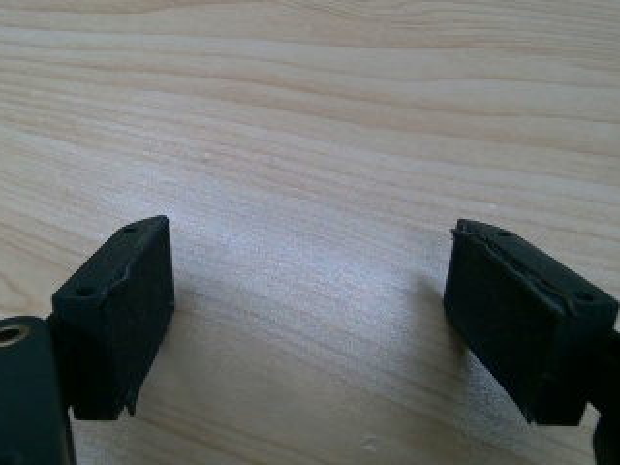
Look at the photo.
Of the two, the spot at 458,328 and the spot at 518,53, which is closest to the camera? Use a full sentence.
For the spot at 458,328 versus the spot at 518,53, closer to the camera is the spot at 458,328.
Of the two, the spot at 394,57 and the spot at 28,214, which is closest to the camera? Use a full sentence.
For the spot at 394,57 versus the spot at 28,214, closer to the camera is the spot at 28,214.
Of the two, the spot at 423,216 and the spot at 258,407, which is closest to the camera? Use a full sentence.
For the spot at 423,216 versus the spot at 258,407, closer to the camera is the spot at 258,407.
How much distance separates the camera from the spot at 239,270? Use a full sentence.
In camera coordinates, the spot at 239,270 has a depth of 109 millimetres.
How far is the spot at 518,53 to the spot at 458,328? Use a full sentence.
The straight-line distance between the spot at 518,53 and the spot at 458,328 is 109 millimetres.
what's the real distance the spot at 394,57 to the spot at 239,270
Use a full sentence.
Between the spot at 394,57 and the spot at 239,270, the distance is 96 millimetres.
